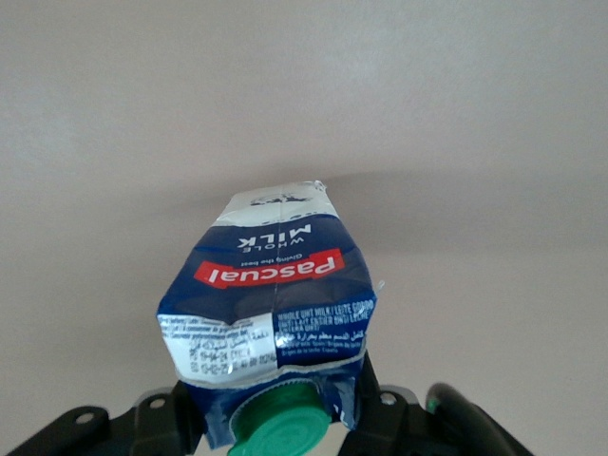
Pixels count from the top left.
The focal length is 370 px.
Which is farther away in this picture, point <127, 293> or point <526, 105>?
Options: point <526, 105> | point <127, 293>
point <127, 293>
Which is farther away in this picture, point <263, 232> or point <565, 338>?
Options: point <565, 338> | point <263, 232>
point <565, 338>
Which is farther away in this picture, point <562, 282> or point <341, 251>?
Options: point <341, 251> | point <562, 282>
point <562, 282>
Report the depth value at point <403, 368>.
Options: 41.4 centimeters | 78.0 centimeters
41.4 centimeters
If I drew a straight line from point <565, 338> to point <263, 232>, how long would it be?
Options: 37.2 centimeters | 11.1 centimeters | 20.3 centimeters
37.2 centimeters
